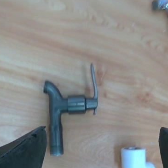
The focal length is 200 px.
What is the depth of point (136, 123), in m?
0.338
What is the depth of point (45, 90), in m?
0.282
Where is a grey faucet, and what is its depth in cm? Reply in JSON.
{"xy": [62, 110], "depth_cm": 28.2}
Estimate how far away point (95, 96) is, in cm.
29.3
